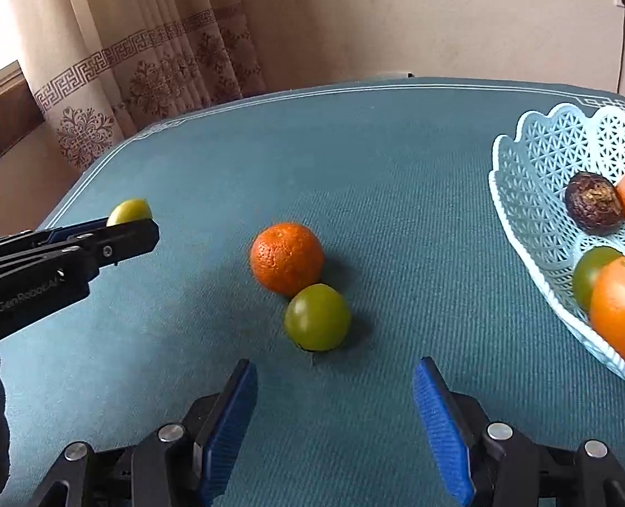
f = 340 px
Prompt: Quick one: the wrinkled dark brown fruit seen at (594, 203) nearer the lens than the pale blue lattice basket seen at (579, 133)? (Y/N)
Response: Y.

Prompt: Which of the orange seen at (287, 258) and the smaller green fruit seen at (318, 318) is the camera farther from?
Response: The orange.

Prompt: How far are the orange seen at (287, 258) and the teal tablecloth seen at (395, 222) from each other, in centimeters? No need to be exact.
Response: 8 cm.

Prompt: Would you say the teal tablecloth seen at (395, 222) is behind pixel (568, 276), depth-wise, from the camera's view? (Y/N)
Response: Y.

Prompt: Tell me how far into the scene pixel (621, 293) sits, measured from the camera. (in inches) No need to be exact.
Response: 3 in.

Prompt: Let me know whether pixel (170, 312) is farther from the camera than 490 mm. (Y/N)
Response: N.

